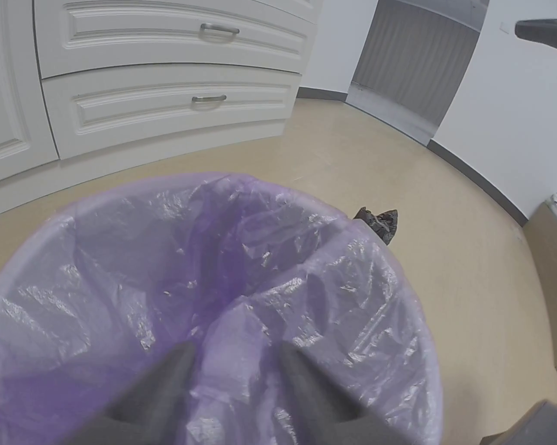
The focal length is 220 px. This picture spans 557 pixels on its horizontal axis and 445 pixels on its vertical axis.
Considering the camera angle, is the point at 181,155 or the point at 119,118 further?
the point at 181,155

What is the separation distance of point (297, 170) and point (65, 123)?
645 mm

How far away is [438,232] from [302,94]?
4.805ft

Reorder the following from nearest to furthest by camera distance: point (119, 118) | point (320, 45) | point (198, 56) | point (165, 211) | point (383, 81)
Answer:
point (165, 211) < point (119, 118) < point (198, 56) < point (320, 45) < point (383, 81)

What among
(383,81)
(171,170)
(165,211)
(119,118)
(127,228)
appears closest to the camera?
(127,228)

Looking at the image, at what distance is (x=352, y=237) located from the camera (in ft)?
0.449

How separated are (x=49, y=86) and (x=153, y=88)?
8.94 inches

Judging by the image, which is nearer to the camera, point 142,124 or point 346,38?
point 142,124

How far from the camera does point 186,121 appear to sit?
0.543 metres

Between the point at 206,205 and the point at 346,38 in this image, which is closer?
the point at 206,205

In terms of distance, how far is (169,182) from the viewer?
0.444 feet

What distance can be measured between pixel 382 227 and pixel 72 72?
613mm

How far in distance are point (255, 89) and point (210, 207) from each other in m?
0.653

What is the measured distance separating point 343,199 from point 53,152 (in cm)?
76.6

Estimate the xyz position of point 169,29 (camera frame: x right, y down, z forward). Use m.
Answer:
(-0.209, -0.416, 0.347)

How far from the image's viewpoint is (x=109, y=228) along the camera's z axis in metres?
0.105

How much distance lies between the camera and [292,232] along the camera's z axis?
0.149m

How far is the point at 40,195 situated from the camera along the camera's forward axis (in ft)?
1.102

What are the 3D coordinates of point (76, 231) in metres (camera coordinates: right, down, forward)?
(-0.111, 0.004, 0.093)

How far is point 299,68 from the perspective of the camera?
0.719m

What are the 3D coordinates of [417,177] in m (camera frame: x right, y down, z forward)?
(0.737, -0.236, 1.104)

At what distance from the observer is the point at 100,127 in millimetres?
373

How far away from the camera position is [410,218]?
2.425ft
